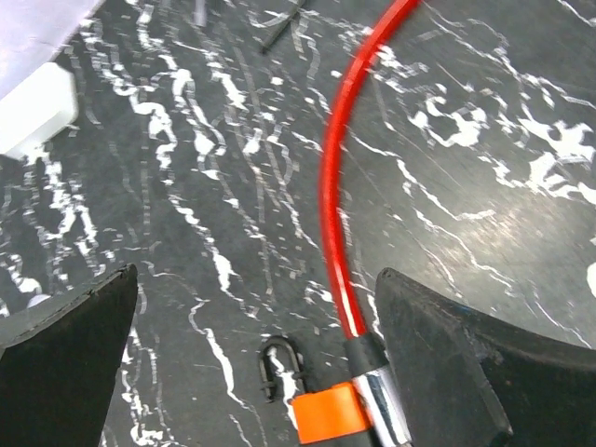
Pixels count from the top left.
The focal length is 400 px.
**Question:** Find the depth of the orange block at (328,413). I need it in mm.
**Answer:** That's 234 mm.

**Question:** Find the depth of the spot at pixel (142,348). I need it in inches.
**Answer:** About 12.6 in from the camera.

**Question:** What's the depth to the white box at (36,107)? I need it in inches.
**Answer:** 16.4 in from the camera.

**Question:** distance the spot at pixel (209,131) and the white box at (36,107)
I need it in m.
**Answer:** Somewhere around 0.231 m.

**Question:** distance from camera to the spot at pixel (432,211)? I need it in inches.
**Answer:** Around 10.1 in.

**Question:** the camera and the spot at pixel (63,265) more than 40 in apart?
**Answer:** No.

